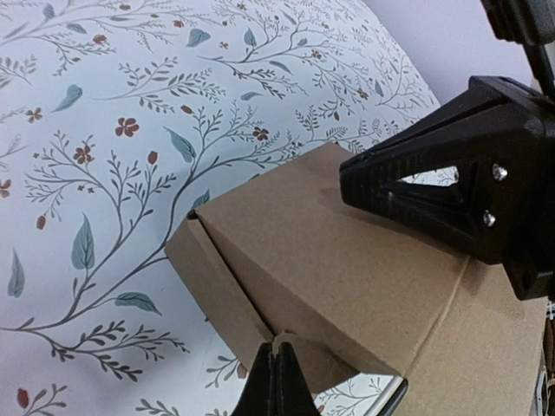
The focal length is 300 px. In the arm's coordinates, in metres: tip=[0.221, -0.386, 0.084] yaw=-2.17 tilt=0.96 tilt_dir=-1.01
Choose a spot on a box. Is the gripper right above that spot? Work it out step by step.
Box: at (274, 257)
Going straight down, the gripper lands at: (205, 342)
Gap right in the picture ~ -0.002 m
Gap up in the picture ~ 0.035 m
Picture right, in the arm's axes = (cos(yaw), sin(yaw)) = (cos(-2.17), sin(-2.17)) = (-0.564, -0.826)
Picture up, in the arm's axes = (-sin(yaw), cos(yaw)) = (0.826, -0.564)
Move = gap right * picture right + gap up * picture up = -0.002 * (-0.564, -0.826) + 0.035 * (0.826, -0.564) = (0.030, -0.018) m
Target = tip + move = (0.221, -0.386) + (0.030, -0.018) = (0.251, -0.404) m
Distance to move = sqrt(0.030**2 + (-0.018)**2) = 0.035 m
Lined up (within 0.02 m)? 0.035 >= 0.02, so no
